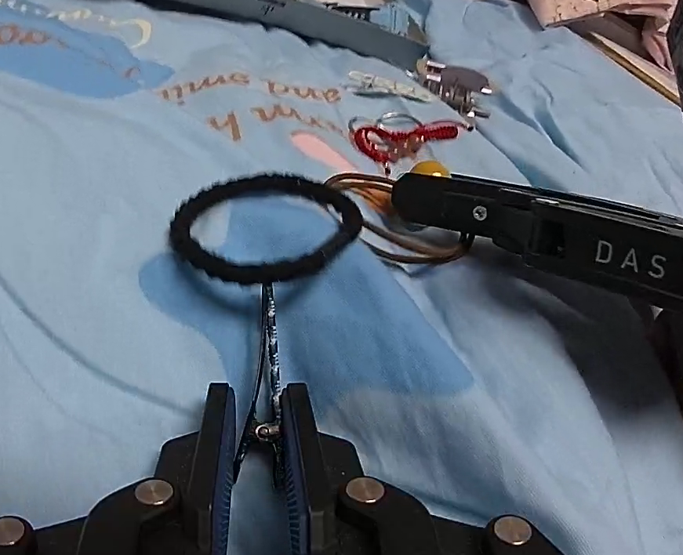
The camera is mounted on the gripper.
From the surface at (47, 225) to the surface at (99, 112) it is 2.8 inches.
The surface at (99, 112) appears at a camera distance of 6.3 inches.
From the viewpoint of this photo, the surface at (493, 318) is 5.7 inches away.
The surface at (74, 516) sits 2.9 inches from the camera.
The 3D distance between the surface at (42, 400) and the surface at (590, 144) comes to 15.1 inches.
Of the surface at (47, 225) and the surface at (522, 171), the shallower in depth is the surface at (47, 225).
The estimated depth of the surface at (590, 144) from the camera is 13.2 inches.
